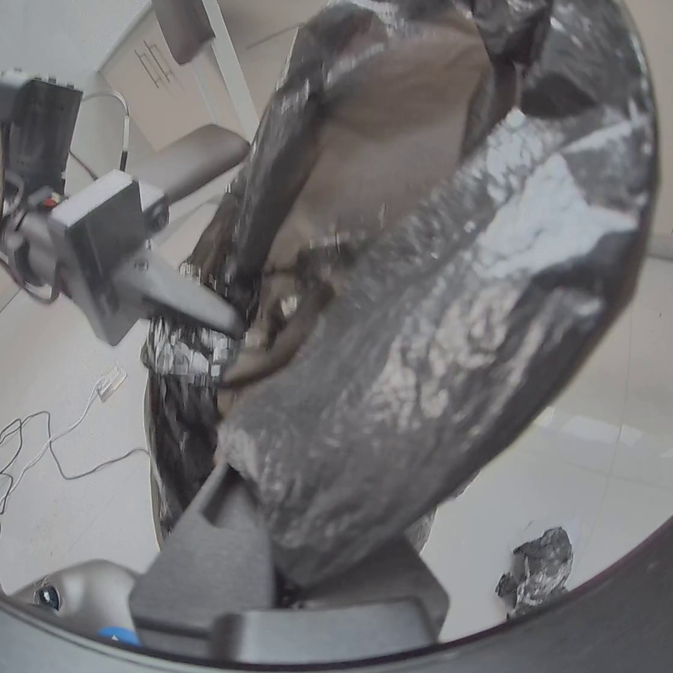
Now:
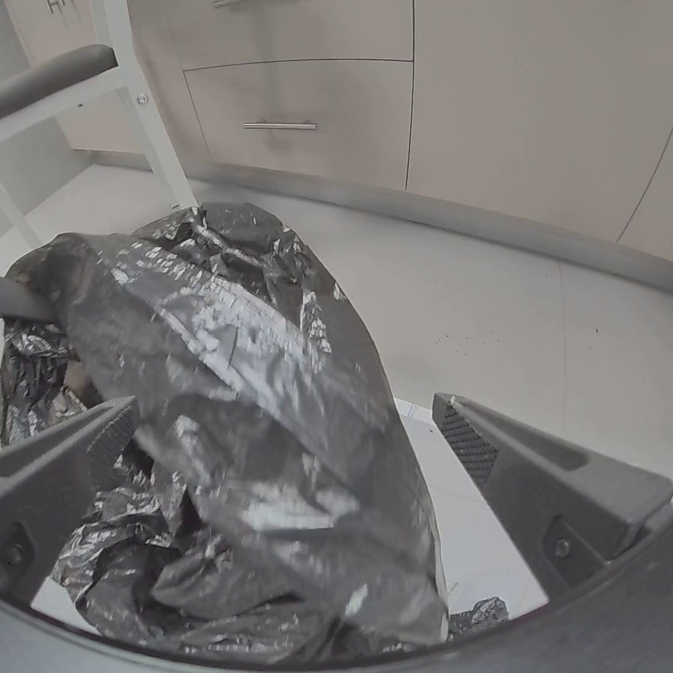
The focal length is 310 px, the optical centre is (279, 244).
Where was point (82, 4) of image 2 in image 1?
[188, 83]
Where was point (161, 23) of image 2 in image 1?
[262, 94]
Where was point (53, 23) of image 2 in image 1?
[159, 94]
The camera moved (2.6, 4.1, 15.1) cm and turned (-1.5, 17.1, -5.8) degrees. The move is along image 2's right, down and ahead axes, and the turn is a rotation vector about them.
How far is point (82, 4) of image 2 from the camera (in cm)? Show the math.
In image 1: (188, 83)
Lens distortion: too large to triangulate
Estimated depth ≈ 55.3 cm
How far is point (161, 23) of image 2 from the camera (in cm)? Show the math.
In image 1: (262, 94)
Lens distortion: too large to triangulate
Estimated depth ≈ 51.2 cm
